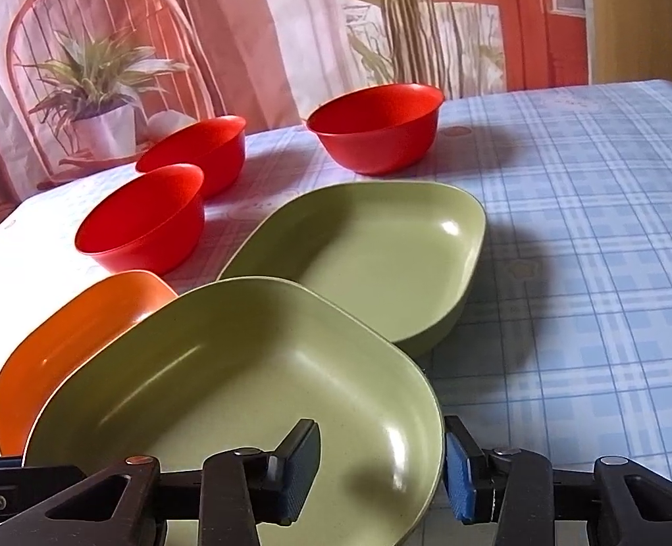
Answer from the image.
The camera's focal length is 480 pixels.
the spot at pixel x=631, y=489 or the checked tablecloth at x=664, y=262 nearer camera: the spot at pixel x=631, y=489
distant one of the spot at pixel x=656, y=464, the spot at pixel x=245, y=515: the spot at pixel x=656, y=464
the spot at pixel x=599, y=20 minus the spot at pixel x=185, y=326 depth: 27.9 centimetres
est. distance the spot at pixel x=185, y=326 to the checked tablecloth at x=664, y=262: 26.5 centimetres
